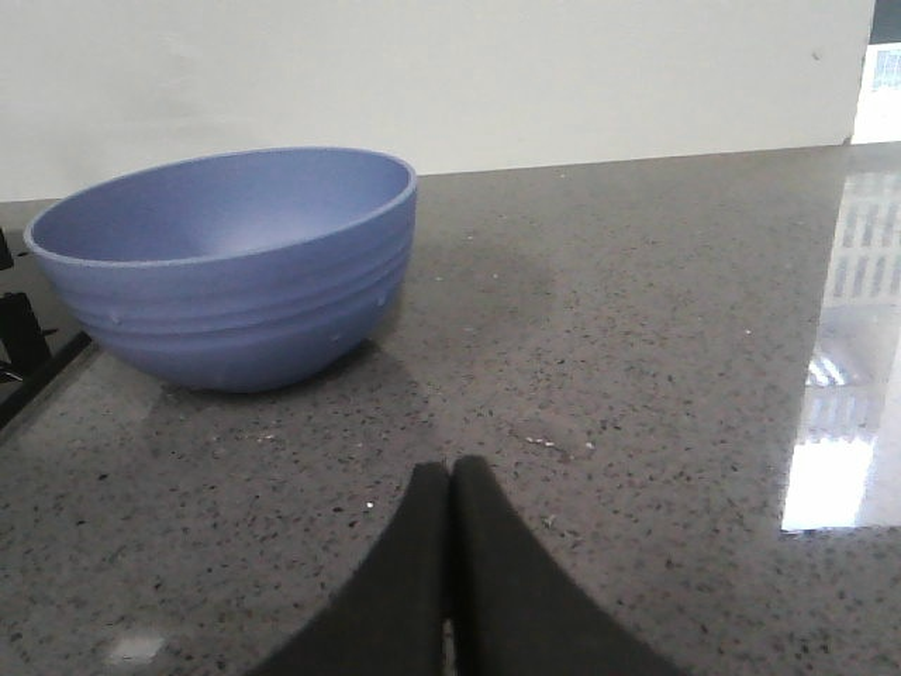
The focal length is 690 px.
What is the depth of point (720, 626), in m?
0.171
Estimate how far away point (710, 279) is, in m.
0.349
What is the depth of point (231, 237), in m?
0.350
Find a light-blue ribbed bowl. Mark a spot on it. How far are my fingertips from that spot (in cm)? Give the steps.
Where the fingertips would meet: at (460, 510), depth: about 11.7 cm
Light-blue ribbed bowl: at (234, 268), depth: about 21.5 cm
Ahead = object depth - fingertip depth = 21.5 - 11.7 = 9.8 cm
Right of the fingertips: about -7.0 cm
Down from the fingertips: about -4.9 cm
Total distance = sqrt(ahead^2 + right^2 + down^2) = sqrt(9.8^2 + (-7.0)^2 + (-4.9)^2) = 13.0 cm
